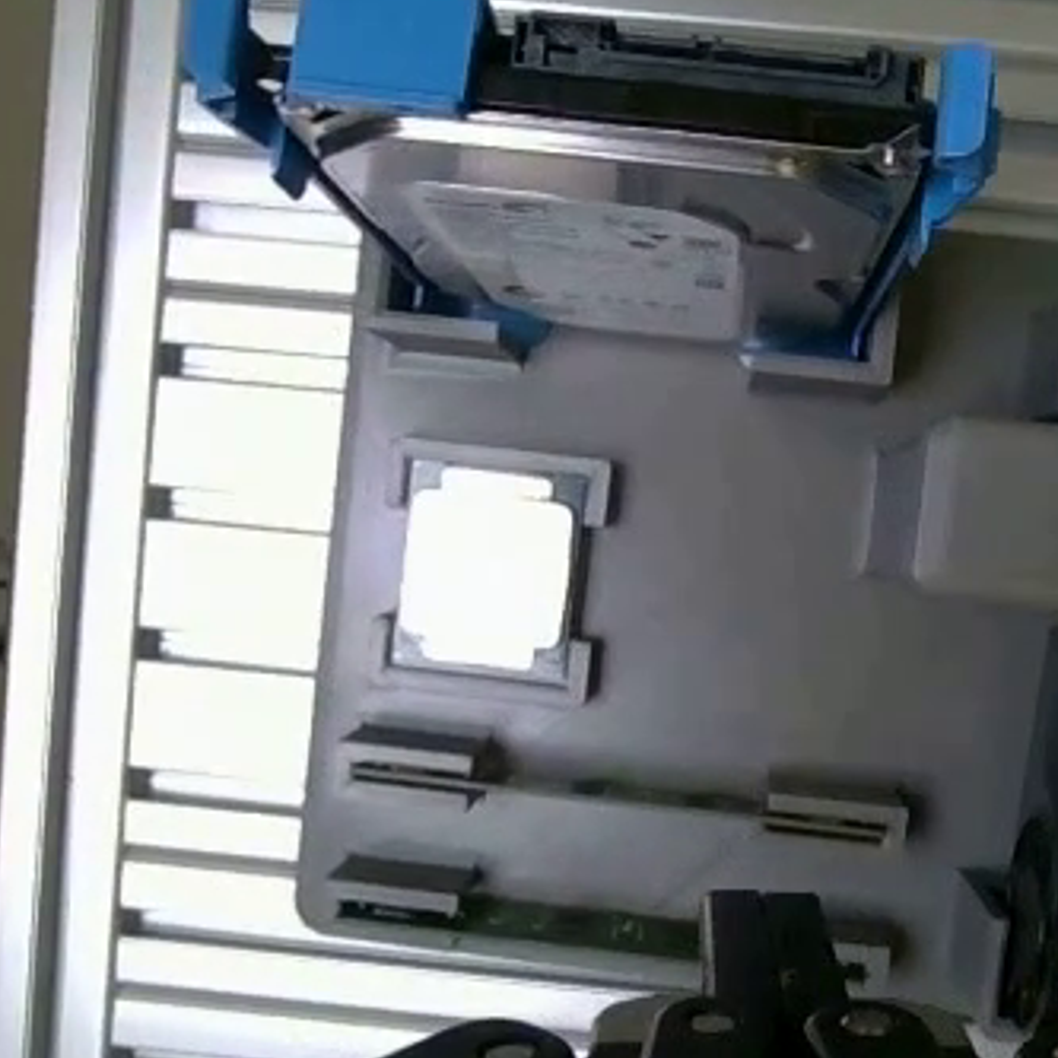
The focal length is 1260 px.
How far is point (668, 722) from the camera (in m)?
0.34
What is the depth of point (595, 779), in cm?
33.8
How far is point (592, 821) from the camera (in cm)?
33.8
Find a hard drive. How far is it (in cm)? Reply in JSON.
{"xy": [586, 176], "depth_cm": 19.9}
